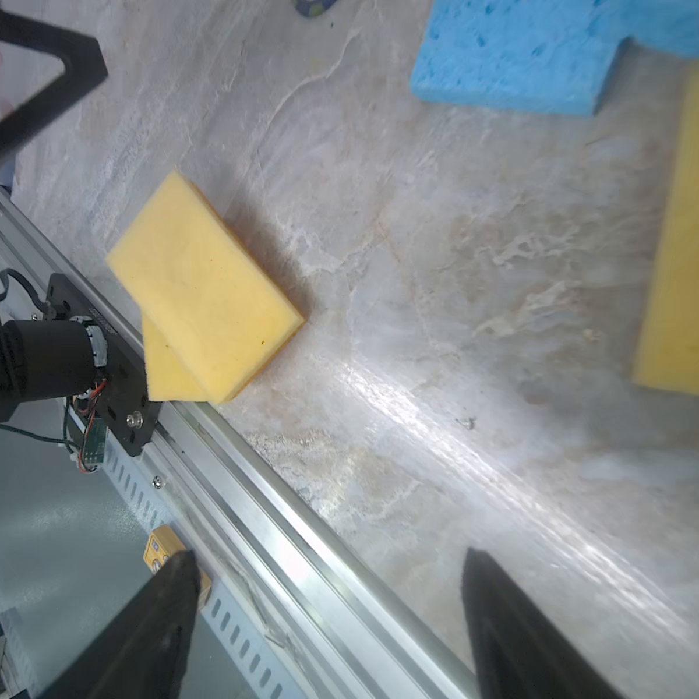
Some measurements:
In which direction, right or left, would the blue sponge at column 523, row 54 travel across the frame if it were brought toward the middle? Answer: Left
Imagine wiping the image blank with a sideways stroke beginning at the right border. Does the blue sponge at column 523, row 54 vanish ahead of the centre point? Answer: Yes
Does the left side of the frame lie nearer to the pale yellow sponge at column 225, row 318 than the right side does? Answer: Yes
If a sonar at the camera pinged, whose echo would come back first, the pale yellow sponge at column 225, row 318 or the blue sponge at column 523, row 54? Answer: The blue sponge
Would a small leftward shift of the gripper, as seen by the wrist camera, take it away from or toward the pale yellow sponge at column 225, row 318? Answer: Toward
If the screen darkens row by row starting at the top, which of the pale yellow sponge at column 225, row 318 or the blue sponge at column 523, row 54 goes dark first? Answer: The blue sponge
